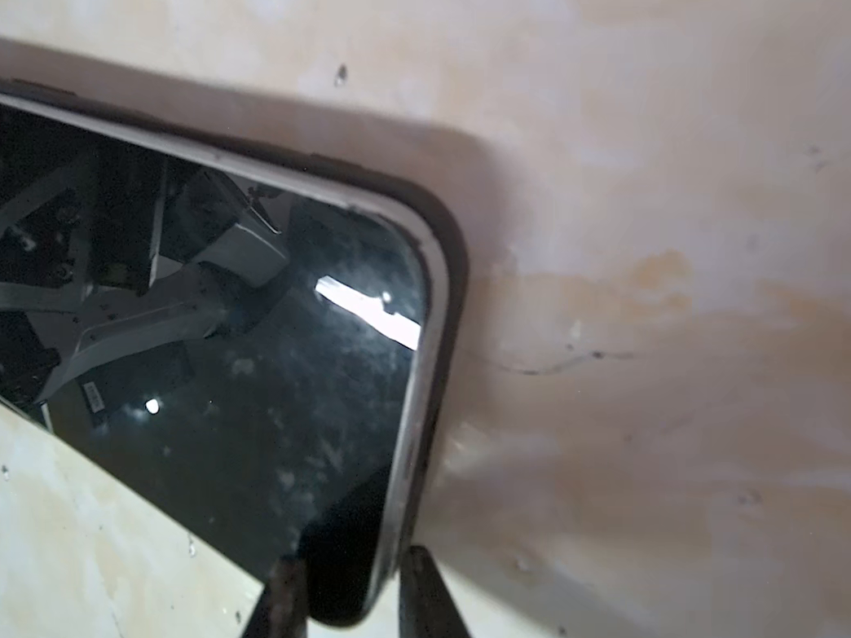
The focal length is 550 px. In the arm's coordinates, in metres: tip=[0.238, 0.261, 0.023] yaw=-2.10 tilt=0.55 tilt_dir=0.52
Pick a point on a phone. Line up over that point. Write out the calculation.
Phone: pixel (196, 296)
Spot straight below the gripper: (348, 572)
Gap right in the image ≈ -0.030 m
Gap up in the image ≈ 0.043 m
Image right, in the arm's axes = (cos(yaw), sin(yaw)) = (cos(-2.10), sin(-2.10)) = (-0.505, -0.863)
Image up, in the arm's axes = (-sin(yaw), cos(yaw)) = (0.863, -0.505)
Move = gap right × image right + gap up × image up = -0.030 × (-0.505, -0.863) + 0.043 × (0.863, -0.505) = (0.052, 0.004) m
Goal = tip + move = (0.238, 0.261) + (0.052, 0.004) = (0.290, 0.265) m
Length of the move = √(0.052² + 0.004²) = 0.052 m
Lined up already (within 0.02 m)? 0.052 ≥ 0.02, so no
